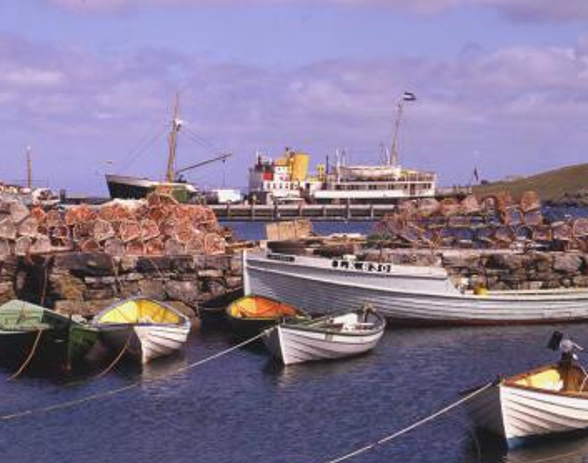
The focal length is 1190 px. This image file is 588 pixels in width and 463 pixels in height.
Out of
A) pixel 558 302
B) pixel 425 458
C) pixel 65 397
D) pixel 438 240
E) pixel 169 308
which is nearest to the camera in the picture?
pixel 425 458

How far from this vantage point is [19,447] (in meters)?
28.2

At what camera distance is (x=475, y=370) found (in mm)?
39627

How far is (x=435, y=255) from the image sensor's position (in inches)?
2339

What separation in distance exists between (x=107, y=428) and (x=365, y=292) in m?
20.7

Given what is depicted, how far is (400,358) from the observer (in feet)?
138

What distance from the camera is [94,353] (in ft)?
139

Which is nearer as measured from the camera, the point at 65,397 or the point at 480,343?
the point at 65,397

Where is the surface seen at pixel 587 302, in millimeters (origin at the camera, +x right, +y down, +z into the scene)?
(12472, 3040, 52580)

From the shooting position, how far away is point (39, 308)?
43.1 metres

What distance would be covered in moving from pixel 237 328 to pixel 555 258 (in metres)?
19.6

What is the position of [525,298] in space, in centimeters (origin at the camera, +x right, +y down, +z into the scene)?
(965, 284, 5127)

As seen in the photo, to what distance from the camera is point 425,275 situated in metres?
49.8

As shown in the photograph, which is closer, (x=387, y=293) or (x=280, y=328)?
(x=280, y=328)

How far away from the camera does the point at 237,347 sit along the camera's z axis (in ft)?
135

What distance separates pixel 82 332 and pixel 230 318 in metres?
8.53

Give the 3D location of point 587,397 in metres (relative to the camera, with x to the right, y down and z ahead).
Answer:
(6.85, 3.91, 28.89)

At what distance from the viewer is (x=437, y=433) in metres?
29.7

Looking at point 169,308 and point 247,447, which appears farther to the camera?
point 169,308

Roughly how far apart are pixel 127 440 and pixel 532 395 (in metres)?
9.68

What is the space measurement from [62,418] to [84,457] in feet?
15.7

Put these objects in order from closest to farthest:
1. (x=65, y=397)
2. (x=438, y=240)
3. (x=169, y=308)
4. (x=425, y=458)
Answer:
1. (x=425, y=458)
2. (x=65, y=397)
3. (x=169, y=308)
4. (x=438, y=240)

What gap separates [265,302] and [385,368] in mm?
9568
